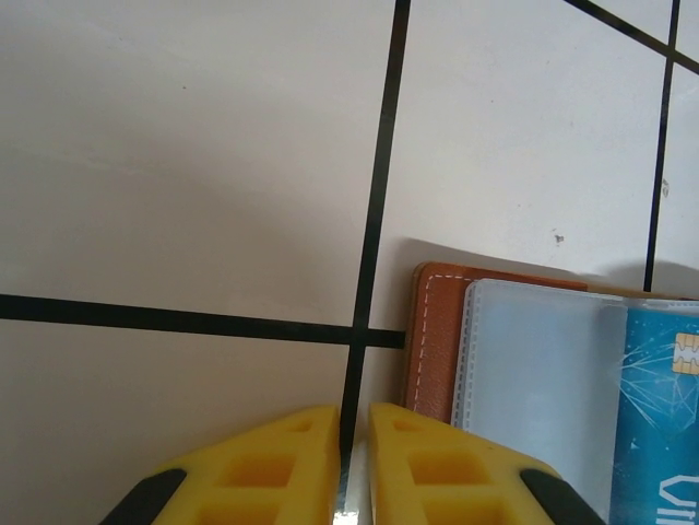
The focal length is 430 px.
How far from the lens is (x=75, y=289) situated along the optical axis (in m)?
0.073

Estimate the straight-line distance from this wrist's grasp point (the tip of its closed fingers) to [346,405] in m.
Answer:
0.004

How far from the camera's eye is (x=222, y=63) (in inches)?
3.24

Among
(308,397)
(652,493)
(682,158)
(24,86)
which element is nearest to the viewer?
(24,86)

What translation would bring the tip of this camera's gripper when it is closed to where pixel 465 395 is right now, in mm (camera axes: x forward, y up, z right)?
(2, 5, 25)

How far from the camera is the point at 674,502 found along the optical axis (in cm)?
11.5

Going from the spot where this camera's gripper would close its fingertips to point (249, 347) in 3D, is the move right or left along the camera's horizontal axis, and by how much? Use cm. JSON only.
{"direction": "left", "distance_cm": 2.1}

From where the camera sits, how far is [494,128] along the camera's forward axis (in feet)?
0.360

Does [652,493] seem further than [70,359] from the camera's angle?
Yes

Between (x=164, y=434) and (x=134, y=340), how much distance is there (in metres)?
0.018

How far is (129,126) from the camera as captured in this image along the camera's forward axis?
0.076m

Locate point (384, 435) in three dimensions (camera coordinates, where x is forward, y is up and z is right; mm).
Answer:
(75, -30, 7)

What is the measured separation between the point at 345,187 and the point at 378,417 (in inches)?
1.86

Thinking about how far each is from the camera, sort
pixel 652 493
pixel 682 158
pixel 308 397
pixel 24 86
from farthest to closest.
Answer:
1. pixel 682 158
2. pixel 652 493
3. pixel 308 397
4. pixel 24 86

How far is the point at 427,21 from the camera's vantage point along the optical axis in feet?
0.332

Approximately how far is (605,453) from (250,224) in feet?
0.356

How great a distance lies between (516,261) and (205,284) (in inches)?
3.07

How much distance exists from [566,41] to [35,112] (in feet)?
0.423

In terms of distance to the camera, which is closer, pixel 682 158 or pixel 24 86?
pixel 24 86

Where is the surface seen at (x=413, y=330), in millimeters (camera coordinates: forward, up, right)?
(93, -14, 14)

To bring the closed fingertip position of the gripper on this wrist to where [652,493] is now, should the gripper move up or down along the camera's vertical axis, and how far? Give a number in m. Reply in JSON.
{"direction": "down", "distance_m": 0.027}

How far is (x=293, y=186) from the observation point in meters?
0.088

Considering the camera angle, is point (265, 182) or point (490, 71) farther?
point (490, 71)

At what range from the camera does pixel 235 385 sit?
84 millimetres

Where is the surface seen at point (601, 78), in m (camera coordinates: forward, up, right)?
(0.126, 0.055, 0.075)

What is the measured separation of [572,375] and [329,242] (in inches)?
2.80

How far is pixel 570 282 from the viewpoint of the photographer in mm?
121
